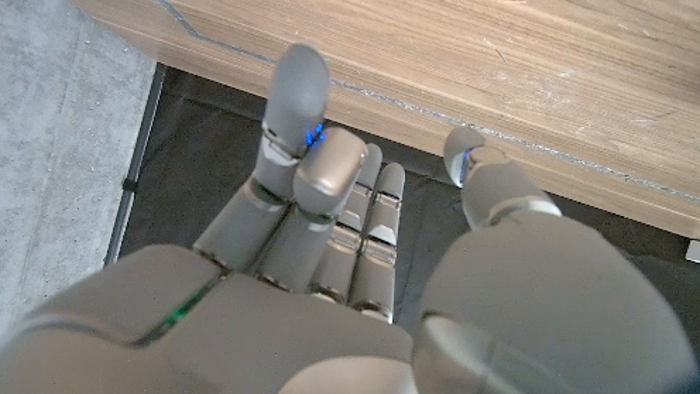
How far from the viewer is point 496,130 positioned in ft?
1.50

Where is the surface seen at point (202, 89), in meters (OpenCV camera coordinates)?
(-0.335, -0.223, 0.733)

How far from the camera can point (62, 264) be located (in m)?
0.63

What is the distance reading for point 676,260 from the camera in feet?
2.38

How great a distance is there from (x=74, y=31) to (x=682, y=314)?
1.35 m

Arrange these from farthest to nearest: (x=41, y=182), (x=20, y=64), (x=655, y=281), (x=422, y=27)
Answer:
(x=655, y=281)
(x=41, y=182)
(x=20, y=64)
(x=422, y=27)

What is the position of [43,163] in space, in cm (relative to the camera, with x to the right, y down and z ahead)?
(-51.9, -5.2, 53.9)

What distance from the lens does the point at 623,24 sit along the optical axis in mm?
205

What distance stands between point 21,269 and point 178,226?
0.857 feet

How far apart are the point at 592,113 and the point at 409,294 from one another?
0.50 meters

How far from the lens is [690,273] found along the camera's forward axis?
0.73 m

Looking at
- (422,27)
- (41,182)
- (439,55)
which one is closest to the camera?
(422,27)

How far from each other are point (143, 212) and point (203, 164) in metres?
0.18

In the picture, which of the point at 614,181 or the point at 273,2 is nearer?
the point at 273,2

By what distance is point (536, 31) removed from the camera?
0.778ft

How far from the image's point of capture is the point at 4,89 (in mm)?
461

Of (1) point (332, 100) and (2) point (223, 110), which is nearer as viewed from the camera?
(1) point (332, 100)

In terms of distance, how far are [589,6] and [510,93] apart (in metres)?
0.14

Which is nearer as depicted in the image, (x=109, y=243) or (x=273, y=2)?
(x=273, y=2)

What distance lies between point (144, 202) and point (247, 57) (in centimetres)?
46.2

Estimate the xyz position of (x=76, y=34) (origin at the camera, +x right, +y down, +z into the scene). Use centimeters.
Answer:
(-45.5, -24.8, 54.4)

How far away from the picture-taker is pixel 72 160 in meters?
0.59

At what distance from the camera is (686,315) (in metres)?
0.72
